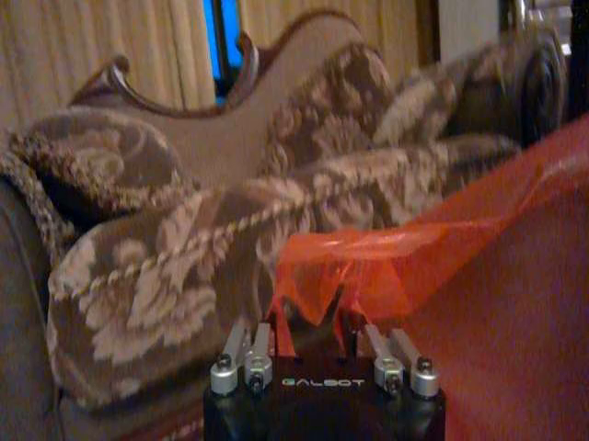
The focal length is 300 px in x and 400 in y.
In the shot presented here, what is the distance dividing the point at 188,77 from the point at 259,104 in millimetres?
642

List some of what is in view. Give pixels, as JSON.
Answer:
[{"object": "bag", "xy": [442, 277]}]

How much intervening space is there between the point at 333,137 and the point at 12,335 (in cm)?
114.9

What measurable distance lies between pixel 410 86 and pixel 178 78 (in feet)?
4.475

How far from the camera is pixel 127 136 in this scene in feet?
2.021

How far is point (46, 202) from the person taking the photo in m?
0.512

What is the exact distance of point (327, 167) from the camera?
0.704 metres

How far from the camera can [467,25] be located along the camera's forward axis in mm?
2173

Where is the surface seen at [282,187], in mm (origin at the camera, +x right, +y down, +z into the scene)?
(-33, -57, 627)

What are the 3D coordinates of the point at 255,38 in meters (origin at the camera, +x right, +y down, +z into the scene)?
(-0.304, -0.973, 2.080)

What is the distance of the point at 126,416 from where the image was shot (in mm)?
548

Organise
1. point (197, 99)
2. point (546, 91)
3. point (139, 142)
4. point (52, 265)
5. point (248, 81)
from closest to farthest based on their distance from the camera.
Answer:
point (52, 265)
point (139, 142)
point (546, 91)
point (248, 81)
point (197, 99)

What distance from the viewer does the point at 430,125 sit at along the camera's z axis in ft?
3.727

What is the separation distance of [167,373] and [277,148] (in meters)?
0.897

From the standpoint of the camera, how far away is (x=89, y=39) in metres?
1.658

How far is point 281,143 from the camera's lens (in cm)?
127.9

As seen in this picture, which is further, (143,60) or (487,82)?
(143,60)

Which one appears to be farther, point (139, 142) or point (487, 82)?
point (487, 82)
